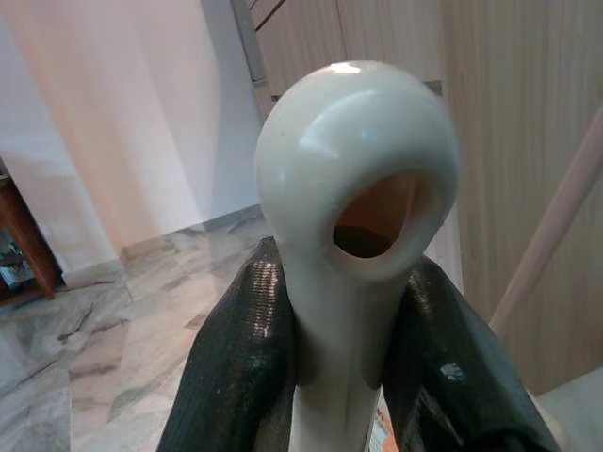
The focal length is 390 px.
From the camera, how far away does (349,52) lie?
0.921m

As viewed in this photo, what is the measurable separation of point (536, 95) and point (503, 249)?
0.960ft

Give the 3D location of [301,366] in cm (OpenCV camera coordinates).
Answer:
(-0.1, 2.7, 7.4)

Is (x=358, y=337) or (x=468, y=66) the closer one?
(x=358, y=337)

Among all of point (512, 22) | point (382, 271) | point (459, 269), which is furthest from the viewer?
point (459, 269)

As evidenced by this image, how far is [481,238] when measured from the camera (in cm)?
74.7

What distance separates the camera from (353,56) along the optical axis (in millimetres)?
905

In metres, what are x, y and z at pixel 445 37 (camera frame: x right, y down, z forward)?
(0.221, -0.294, 0.606)

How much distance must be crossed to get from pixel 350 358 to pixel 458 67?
26.12 inches

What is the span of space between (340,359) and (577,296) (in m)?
1.016

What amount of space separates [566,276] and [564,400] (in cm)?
32.1

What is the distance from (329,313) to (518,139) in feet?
2.495

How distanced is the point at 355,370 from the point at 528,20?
2.455 ft

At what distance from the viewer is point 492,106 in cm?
66.2

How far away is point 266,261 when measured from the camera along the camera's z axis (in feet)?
0.235

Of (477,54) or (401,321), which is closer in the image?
(401,321)

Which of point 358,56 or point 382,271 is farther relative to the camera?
point 358,56

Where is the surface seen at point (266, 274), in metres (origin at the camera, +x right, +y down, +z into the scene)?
(-0.007, 0.009, 0.069)

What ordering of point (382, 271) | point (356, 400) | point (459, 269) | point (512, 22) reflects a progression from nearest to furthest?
point (382, 271)
point (356, 400)
point (512, 22)
point (459, 269)

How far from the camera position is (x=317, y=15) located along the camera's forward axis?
3.421 ft

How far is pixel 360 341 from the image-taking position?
2.65 inches

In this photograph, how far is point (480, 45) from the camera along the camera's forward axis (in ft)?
2.031

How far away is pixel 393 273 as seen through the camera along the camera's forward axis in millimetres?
61
